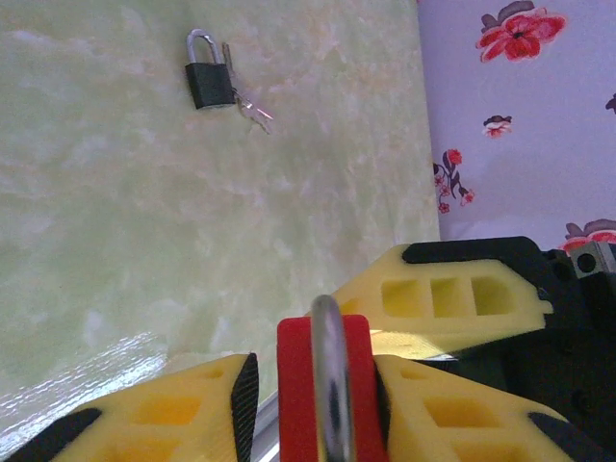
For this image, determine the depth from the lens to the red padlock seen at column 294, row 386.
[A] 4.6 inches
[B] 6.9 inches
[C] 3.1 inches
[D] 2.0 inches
[C]
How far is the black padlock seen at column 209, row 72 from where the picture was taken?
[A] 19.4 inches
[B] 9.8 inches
[B]
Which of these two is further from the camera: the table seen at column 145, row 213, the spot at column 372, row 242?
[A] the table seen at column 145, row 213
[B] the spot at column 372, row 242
[B]
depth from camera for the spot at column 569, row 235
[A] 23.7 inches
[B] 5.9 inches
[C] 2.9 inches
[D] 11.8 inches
[A]
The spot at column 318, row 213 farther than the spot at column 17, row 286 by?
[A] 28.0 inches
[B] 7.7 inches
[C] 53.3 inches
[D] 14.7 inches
[B]
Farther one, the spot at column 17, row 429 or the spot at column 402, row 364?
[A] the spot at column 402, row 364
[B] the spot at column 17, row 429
[B]
